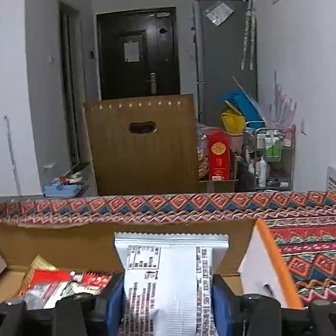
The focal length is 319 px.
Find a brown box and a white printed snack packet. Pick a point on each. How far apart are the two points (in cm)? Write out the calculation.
Brown box: at (141, 143), depth ≈ 108.2 cm
White printed snack packet: at (171, 296), depth ≈ 12.8 cm
Difference in the image plane ≈ 27.4 cm
Depth difference = 108.2 − 12.8 = 95.4 cm
Straight-line distance = √(difference in the image plane² + depth difference²) = √(27.4² + 95.4²) = 99.3 cm
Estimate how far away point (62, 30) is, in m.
3.106
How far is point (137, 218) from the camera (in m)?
0.510
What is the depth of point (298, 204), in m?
0.521
